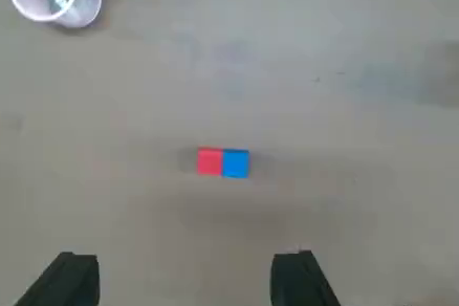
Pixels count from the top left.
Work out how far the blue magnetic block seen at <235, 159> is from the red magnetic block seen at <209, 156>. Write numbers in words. four centimetres
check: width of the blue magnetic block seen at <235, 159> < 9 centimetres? yes
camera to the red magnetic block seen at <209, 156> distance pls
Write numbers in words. fifty-eight centimetres
